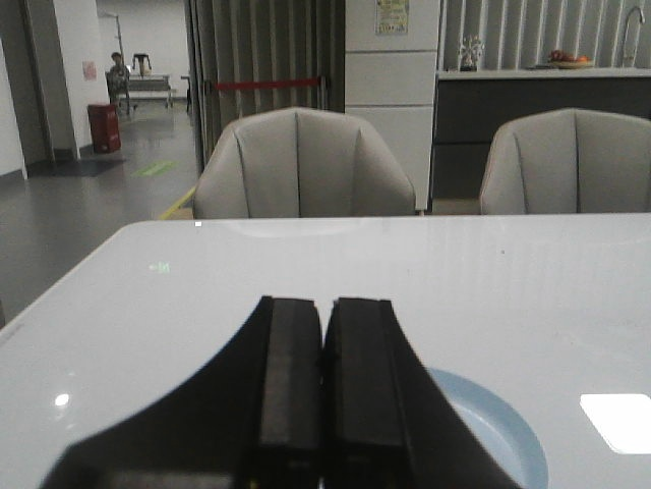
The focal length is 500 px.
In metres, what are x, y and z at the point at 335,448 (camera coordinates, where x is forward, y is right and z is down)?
(0.073, 0.001, 0.033)

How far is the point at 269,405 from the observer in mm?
79

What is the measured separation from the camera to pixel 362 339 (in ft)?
0.322

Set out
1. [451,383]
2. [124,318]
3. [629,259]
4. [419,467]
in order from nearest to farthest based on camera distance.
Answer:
[419,467]
[451,383]
[124,318]
[629,259]

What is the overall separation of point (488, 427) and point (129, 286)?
47.2cm

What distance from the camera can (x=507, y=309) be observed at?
0.575 metres

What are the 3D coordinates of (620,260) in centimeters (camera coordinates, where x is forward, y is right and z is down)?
(71.2, 41.7, 5.4)

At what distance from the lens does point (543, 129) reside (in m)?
1.094

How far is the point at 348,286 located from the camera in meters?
0.641

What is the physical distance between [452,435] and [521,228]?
840mm

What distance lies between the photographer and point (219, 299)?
616 millimetres

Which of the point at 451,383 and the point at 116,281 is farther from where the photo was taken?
the point at 116,281

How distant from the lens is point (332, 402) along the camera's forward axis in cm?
8.2

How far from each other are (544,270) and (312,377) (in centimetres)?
66.6

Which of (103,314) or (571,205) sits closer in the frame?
(103,314)

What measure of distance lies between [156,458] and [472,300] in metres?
0.574

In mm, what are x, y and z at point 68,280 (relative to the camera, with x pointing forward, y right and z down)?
(676, -347, 79)

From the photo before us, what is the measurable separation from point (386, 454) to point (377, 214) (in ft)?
3.500

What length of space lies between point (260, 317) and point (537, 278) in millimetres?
624

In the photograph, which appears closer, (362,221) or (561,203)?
(362,221)

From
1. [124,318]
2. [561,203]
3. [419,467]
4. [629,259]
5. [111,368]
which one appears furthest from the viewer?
[561,203]

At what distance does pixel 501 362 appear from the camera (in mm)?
475

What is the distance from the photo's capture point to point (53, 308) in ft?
1.964
